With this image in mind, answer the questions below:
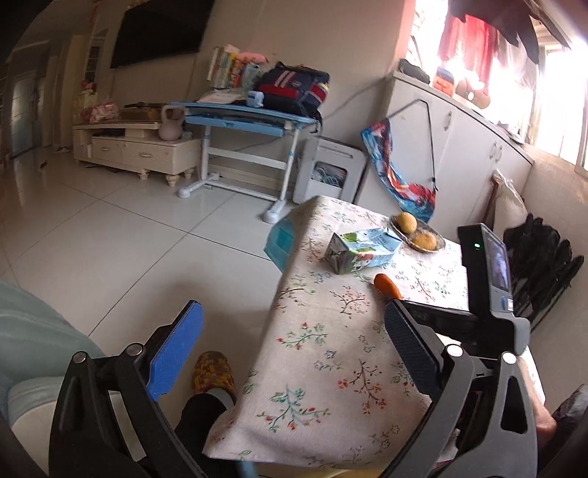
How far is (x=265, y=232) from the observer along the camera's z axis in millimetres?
1160

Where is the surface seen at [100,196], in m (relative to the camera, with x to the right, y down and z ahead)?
(-1.291, -0.285, 1.090)

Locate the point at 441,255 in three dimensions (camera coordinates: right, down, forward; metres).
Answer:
(0.341, 0.037, 0.438)

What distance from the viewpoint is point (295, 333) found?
211mm

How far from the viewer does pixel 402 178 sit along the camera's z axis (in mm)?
1171

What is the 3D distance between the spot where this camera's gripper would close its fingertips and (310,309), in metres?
0.12

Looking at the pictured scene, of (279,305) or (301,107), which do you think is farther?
(301,107)

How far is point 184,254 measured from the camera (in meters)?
0.89

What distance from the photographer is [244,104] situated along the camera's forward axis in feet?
3.14

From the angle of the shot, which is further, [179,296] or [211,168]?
[211,168]

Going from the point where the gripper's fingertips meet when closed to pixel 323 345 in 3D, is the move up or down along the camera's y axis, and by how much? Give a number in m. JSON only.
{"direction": "down", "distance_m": 0.070}

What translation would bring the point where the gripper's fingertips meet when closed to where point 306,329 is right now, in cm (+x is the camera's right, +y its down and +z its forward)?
(1.4, 5.7, 8.7)

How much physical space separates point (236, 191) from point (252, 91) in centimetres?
73.1

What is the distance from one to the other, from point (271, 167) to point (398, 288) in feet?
4.45

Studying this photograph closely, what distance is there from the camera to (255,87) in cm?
94.4

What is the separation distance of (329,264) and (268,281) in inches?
23.34

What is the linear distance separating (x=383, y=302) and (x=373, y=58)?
4.903 feet

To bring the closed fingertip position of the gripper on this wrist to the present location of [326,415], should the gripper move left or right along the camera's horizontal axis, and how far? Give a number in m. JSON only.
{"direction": "right", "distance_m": 0.028}

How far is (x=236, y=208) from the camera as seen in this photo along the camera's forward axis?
130.5 centimetres

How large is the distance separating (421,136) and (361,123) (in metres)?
0.41

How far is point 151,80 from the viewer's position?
1313 millimetres

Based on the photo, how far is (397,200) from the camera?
3.897 ft

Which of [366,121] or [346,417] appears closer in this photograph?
[346,417]

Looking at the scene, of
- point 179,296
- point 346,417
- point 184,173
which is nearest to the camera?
point 346,417

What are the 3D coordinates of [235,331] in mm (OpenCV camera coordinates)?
(-180, 291, 658)

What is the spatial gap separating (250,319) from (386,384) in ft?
1.96

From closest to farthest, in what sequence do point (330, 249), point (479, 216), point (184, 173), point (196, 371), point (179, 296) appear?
point (330, 249)
point (196, 371)
point (179, 296)
point (479, 216)
point (184, 173)
